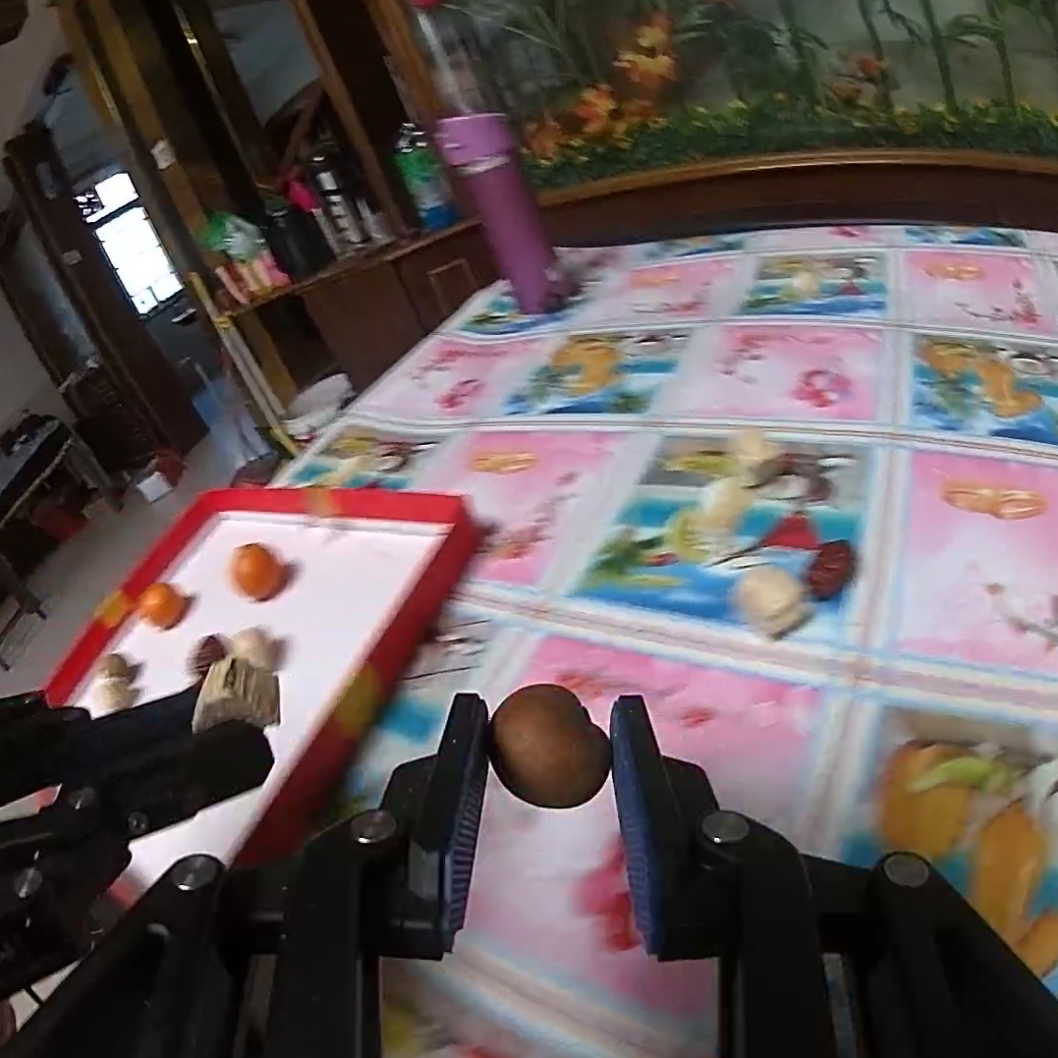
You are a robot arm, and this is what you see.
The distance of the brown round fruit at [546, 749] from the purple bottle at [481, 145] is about 548 mm.
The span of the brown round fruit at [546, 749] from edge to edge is 21 mm.
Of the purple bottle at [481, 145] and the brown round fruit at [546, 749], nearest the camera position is the brown round fruit.
